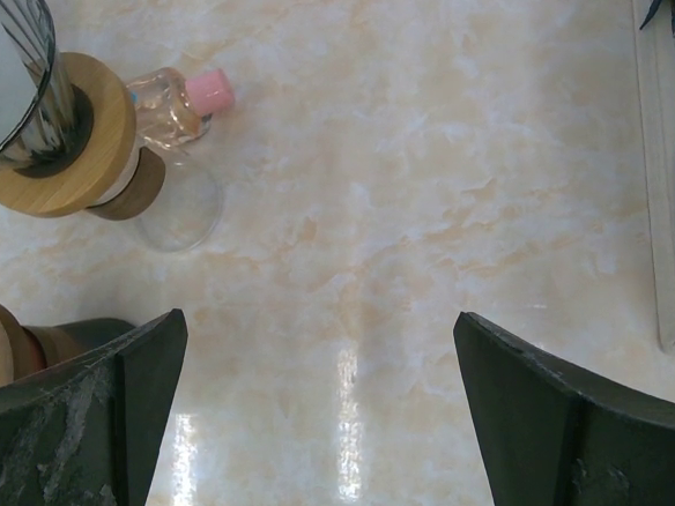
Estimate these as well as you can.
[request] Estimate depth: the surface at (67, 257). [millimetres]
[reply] 408 mm
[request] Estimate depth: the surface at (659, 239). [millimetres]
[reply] 313 mm
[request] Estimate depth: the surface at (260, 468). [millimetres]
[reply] 336 mm
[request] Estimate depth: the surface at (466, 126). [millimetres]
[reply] 363 mm
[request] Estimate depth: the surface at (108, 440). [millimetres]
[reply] 95 mm
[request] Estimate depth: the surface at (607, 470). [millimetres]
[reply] 71 mm
